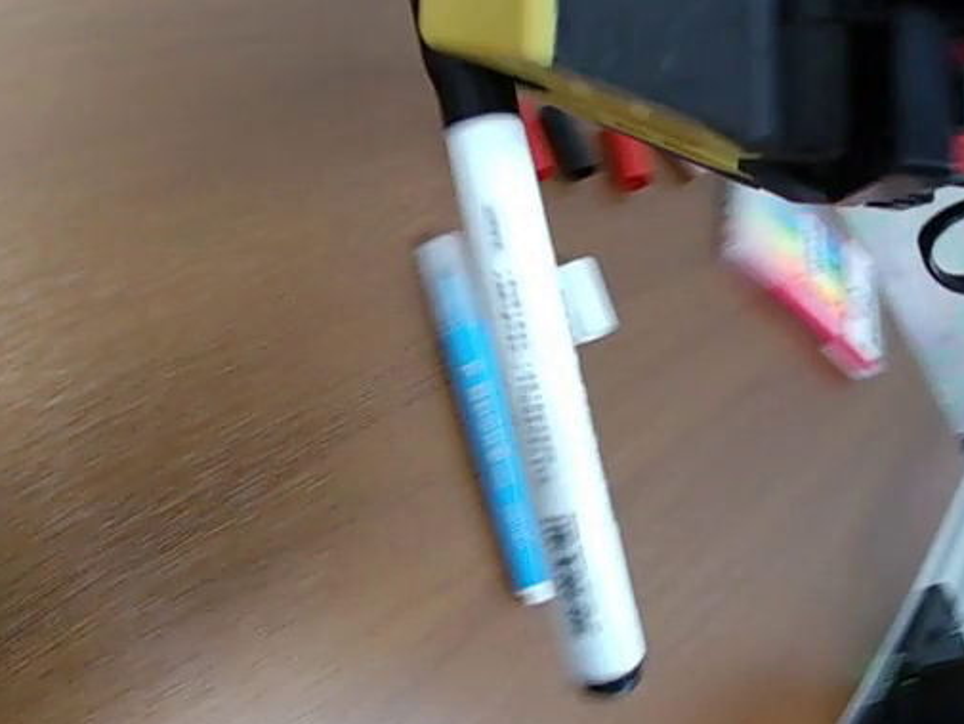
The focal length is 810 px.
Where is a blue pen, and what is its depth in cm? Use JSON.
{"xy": [455, 300], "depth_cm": 28.2}
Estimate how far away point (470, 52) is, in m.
0.12
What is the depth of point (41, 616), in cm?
16.5
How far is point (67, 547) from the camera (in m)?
0.18
